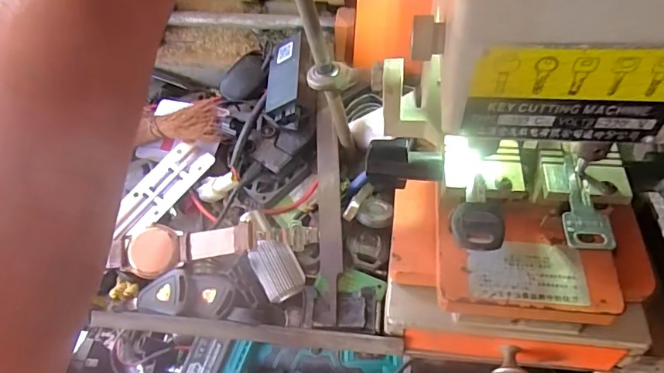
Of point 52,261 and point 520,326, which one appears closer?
point 52,261

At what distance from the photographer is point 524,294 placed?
268 mm

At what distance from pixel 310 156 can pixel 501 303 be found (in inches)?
7.10

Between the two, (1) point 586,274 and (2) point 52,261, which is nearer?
(2) point 52,261

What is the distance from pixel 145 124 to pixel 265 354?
38.2 centimetres

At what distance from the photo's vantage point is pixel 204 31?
452 mm

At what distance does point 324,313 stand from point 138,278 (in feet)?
0.47

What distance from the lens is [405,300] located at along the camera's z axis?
0.31 meters

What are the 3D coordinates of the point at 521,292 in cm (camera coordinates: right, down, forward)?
(10.8, 6.0, 26.9)

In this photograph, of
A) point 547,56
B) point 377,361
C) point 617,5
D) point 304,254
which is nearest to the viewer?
point 617,5

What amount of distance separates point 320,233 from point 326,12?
0.731 feet

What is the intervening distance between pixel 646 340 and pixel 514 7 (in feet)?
0.75

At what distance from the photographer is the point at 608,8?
16.0 cm

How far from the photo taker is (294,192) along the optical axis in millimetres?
380

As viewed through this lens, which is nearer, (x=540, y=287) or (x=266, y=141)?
(x=540, y=287)

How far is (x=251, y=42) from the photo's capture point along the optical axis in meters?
0.45

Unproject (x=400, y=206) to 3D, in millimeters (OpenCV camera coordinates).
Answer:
(48, 14, 333)

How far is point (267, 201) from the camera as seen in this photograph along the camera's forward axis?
0.37 metres

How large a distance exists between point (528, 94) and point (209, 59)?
328 millimetres

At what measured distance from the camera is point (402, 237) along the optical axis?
31.7cm

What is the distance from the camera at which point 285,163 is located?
362mm

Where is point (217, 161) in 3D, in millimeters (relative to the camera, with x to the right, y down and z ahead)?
(-96, -21, 396)

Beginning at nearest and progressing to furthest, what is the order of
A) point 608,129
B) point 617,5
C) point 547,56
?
point 617,5
point 547,56
point 608,129
